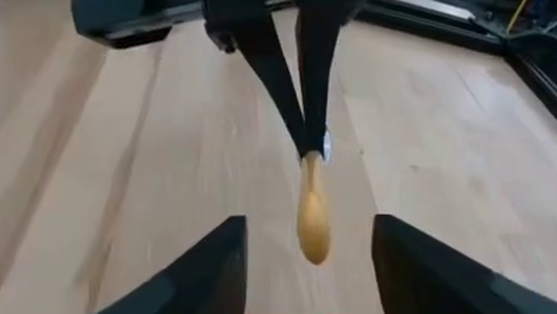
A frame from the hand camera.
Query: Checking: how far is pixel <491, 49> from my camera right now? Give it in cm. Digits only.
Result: 66.0
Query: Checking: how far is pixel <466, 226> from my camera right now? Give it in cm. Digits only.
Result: 35.8
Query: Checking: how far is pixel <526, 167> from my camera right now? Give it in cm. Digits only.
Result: 45.2
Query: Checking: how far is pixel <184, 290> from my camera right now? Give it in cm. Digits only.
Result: 6.8
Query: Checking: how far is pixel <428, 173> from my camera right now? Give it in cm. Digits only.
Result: 39.8
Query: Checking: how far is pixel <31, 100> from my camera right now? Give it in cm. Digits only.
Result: 32.6
